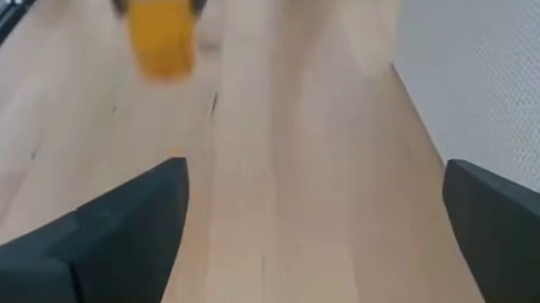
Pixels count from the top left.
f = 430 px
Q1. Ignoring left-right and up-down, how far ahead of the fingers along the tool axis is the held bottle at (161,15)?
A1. About 144 mm.

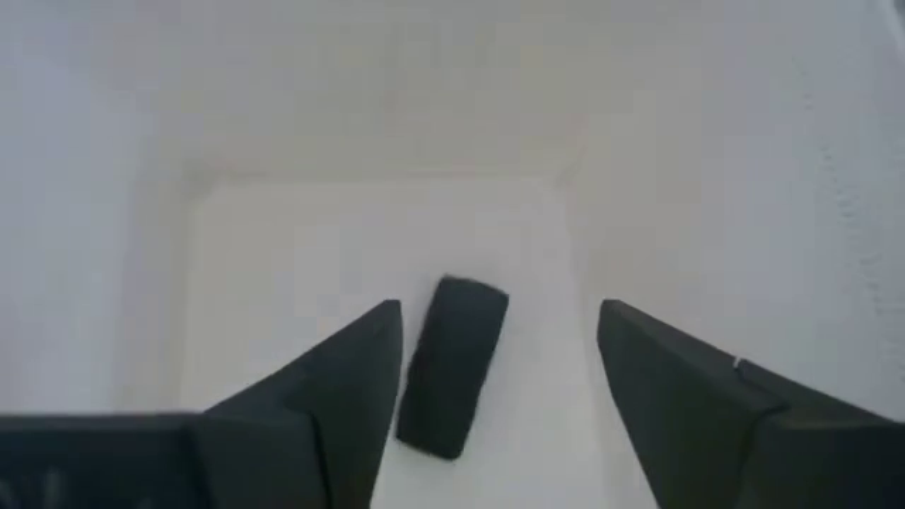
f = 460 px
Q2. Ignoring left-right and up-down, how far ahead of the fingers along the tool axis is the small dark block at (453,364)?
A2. About 131 mm.

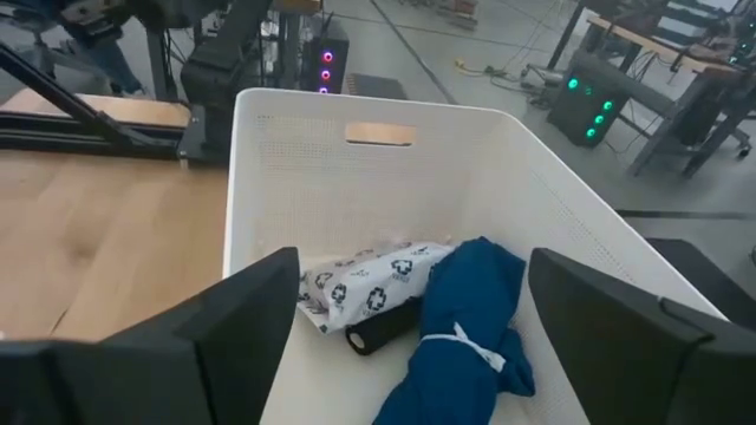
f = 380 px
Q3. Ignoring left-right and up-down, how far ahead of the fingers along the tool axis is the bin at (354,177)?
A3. About 314 mm.

